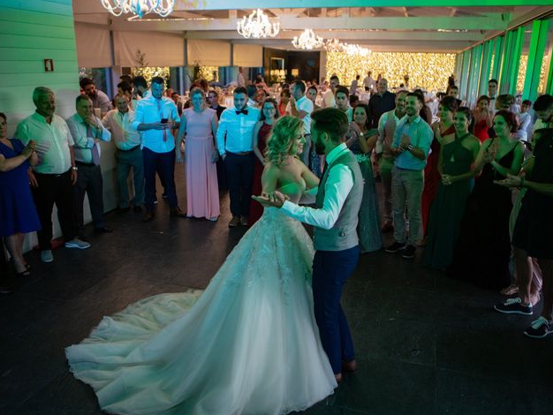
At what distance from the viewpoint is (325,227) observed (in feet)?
7.16

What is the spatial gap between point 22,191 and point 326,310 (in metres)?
2.80

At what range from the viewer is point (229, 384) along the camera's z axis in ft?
7.61

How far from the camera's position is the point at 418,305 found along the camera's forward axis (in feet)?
12.0

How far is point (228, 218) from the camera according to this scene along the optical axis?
19.0 feet

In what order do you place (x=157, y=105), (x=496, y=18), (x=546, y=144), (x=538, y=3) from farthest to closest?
1. (x=496, y=18)
2. (x=538, y=3)
3. (x=157, y=105)
4. (x=546, y=144)

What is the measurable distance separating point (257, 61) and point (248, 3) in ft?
56.5

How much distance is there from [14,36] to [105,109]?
11.0 feet

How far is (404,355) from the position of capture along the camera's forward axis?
3.00 m

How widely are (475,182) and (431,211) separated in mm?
440

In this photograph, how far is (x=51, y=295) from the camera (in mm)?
3750

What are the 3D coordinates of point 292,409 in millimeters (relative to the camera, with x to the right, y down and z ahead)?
(82, 1010, 2412)

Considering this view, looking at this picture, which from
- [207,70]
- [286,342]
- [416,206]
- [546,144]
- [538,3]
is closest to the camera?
[286,342]

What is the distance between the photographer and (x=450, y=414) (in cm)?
248

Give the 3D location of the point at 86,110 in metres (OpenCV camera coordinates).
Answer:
(-1.85, -0.94, 4.69)

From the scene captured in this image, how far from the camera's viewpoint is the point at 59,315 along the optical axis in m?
3.45

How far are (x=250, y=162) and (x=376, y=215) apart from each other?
5.04ft

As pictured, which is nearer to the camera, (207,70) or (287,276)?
(287,276)

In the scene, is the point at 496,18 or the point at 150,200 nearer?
the point at 150,200

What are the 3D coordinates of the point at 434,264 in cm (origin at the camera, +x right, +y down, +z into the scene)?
(141, 51, 431)

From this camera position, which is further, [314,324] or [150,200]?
[150,200]

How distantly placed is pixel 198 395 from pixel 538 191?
2347mm

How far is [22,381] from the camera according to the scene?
107 inches
